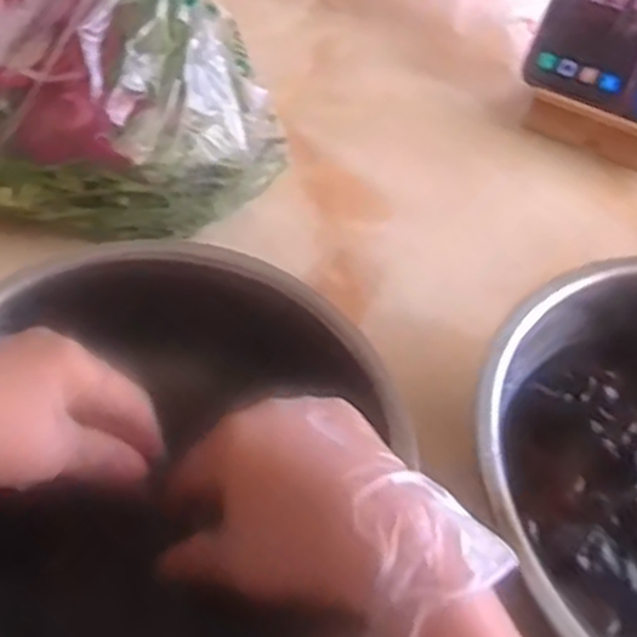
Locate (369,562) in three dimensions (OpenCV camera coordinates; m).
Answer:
(0.017, 0.083, 0.329)

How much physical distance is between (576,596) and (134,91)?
0.344 metres

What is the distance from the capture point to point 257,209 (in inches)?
23.30

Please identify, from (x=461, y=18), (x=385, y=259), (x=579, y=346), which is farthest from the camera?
(x=461, y=18)

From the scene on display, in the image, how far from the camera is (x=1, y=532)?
1.266 ft

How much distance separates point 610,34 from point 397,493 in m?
0.458

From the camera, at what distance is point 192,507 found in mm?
396

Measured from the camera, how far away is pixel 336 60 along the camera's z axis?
730mm

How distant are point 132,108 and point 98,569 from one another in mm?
252

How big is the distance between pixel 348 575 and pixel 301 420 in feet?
0.209

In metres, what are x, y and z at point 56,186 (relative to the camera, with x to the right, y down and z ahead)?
(-0.161, -0.081, 0.523)

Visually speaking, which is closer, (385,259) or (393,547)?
(393,547)

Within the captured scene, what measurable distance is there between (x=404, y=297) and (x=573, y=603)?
20.8cm

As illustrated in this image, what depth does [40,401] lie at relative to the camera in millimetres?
365

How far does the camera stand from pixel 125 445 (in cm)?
39.1

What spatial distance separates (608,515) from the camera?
44.7 centimetres

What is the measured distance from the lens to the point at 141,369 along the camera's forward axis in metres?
0.486

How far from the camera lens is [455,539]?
0.337 m

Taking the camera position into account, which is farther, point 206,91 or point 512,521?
point 206,91

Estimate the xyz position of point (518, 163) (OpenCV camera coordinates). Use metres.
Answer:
(0.153, -0.120, 0.676)

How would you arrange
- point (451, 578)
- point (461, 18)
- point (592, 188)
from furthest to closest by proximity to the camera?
point (461, 18) > point (592, 188) > point (451, 578)

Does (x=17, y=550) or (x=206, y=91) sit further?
(x=206, y=91)

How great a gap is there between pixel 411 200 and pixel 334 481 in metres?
0.331
